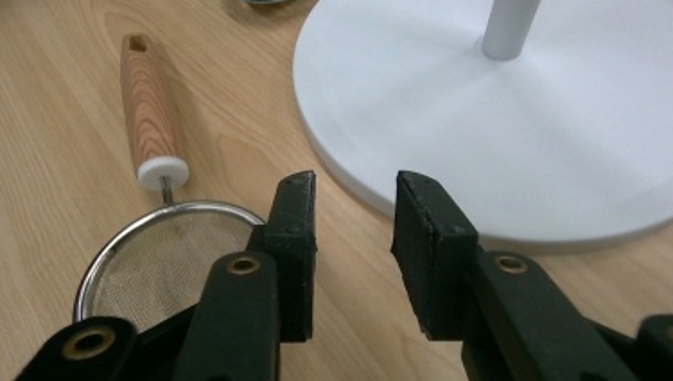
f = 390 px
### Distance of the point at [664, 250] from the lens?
0.146 meters or so.

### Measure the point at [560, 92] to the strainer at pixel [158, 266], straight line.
approx 0.191 meters

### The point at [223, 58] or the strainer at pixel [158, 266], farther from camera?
The point at [223, 58] is the more distant one.

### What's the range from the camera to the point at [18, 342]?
0.152 meters, roughly.

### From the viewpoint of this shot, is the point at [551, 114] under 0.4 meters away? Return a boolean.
true

